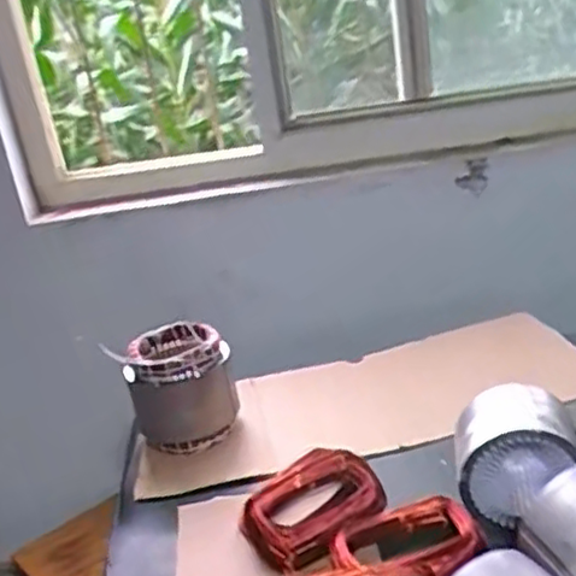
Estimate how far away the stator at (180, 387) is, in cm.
119.4
